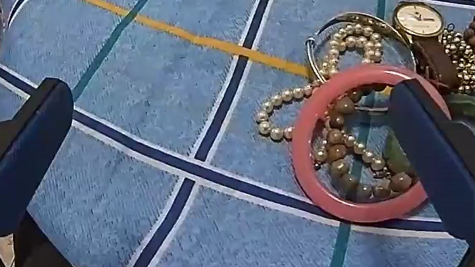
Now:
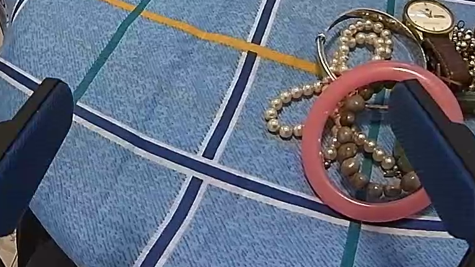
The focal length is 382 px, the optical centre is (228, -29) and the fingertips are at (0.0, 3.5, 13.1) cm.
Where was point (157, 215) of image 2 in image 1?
[151, 216]
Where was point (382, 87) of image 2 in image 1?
[371, 89]
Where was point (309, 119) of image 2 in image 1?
[299, 121]
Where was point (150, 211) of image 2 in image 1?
[144, 212]
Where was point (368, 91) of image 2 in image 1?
[357, 93]
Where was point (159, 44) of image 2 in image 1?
[152, 48]
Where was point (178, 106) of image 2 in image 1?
[171, 109]
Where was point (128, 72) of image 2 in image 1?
[122, 76]
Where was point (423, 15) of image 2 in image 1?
[413, 19]
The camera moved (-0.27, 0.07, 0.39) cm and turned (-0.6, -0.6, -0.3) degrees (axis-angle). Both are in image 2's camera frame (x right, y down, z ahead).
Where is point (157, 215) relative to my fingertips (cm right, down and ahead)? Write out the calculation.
In image 1: (151, 216)
Lens distortion: too large to triangulate
Depth by eye ~ 14.3 cm
Right of the camera ~ -3.2 cm
Down from the camera ~ 10.9 cm
Offset = (right, down, depth) - fingertips = (-3.2, 10.9, 14.3) - (0.0, 3.5, 13.1) = (-3.2, 7.4, 1.2) cm
If I closed now, would that point be between the fingertips? no
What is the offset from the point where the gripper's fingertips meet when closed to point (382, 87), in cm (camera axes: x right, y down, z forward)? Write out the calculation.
In image 1: (371, 89)
Lens distortion: too large to triangulate
Depth by eye ~ 17.6 cm
Right of the camera ~ 7.7 cm
Down from the camera ~ 5.8 cm
Offset = (right, down, depth) - fingertips = (7.7, 5.8, 17.6) - (0.0, 3.5, 13.1) = (7.7, 2.3, 4.5) cm
If I closed now, would that point be between the fingertips? no
